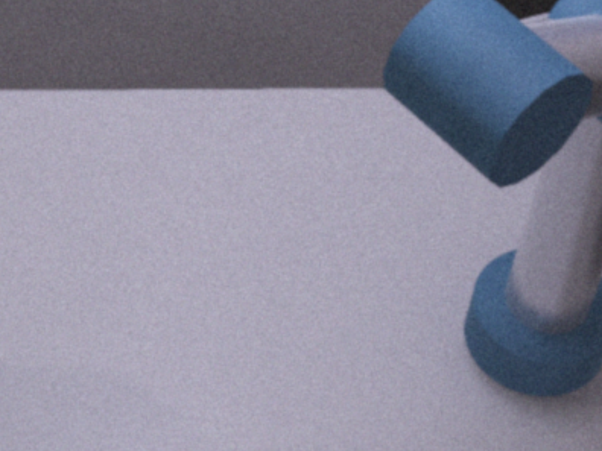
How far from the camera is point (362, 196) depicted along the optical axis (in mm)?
1014

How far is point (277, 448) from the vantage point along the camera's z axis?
91.1 centimetres

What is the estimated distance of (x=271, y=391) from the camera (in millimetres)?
932

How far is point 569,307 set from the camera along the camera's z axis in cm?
91.2

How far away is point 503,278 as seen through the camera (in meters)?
0.944

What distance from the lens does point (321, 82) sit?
4.980 feet

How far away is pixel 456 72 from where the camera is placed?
715 mm

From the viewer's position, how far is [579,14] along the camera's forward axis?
2.614 feet
